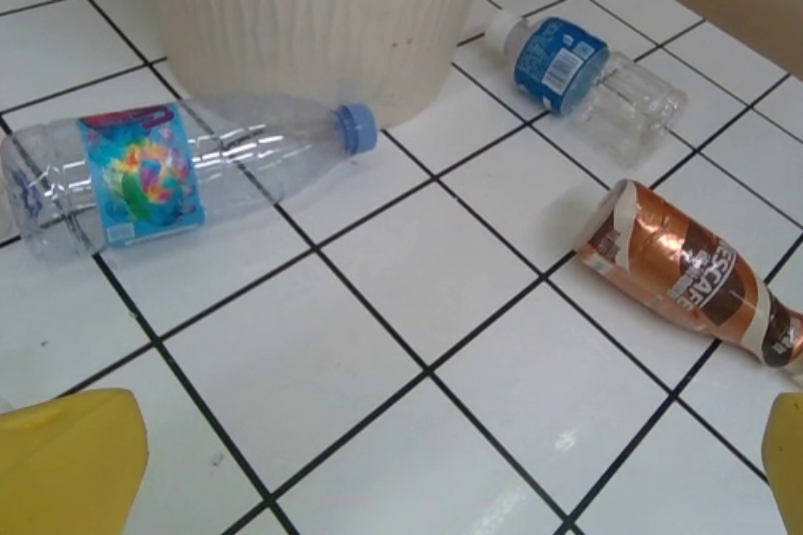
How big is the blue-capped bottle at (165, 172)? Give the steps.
Real size ~ 19.4 cm
Edges: (11, 197), (375, 139)
Size in pixels = sqrt((375 - 11)**2 + (197 - 139)**2) = 369 px
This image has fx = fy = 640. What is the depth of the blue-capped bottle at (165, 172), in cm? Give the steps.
Depth = focal length * real size / size in pixels = 640 * 19.4 / 369 = 33.6 cm
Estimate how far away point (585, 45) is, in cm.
46.2
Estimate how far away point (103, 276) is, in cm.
33.9
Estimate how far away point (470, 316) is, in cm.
36.8
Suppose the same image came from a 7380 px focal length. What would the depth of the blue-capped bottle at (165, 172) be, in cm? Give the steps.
Depth = focal length * real size / size in pixels = 7380 * 19.4 / 369 = 388.0 cm
